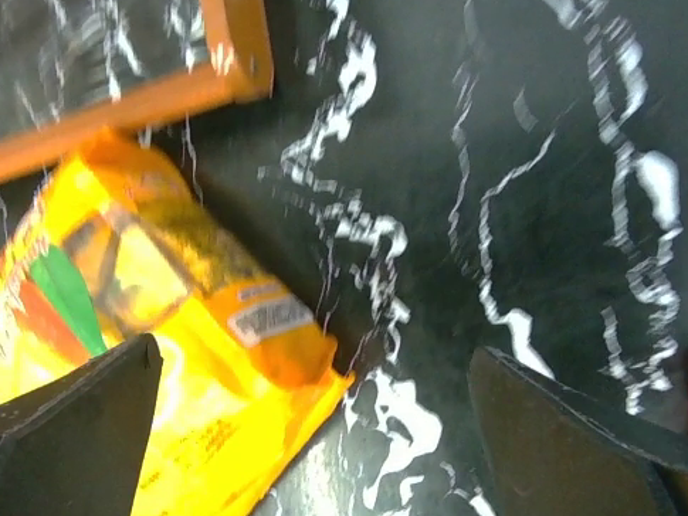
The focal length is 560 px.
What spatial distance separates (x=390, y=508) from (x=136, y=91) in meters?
0.220

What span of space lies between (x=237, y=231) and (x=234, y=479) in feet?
0.370

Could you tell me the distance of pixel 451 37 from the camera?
23.4 centimetres

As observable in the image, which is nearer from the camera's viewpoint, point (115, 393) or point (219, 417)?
point (115, 393)

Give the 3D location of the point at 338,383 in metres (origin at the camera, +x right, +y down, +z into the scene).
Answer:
(-0.002, 0.048, 0.212)

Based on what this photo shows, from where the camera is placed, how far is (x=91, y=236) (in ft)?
0.648

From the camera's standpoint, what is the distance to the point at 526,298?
0.716 ft

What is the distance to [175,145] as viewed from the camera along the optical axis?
0.903 feet

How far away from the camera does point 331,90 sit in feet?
0.820

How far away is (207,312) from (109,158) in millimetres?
86

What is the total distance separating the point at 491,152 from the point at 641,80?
5.7 cm

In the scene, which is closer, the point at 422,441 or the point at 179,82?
the point at 422,441

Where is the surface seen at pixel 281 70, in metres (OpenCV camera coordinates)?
(-0.029, -0.086, 0.258)

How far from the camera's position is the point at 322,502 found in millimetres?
240

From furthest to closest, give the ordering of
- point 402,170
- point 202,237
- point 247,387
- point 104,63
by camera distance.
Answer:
point 104,63 > point 402,170 > point 202,237 > point 247,387

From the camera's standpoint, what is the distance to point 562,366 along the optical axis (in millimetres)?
213

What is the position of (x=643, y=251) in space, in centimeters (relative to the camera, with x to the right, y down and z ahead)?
(10.8, -0.2, 20.7)

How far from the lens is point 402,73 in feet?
0.787

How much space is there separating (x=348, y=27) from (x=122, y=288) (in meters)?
0.149

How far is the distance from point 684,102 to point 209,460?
0.696ft

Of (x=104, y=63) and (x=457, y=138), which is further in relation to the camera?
(x=104, y=63)

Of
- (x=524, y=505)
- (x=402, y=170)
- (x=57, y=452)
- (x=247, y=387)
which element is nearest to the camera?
(x=57, y=452)

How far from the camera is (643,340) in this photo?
20.5cm
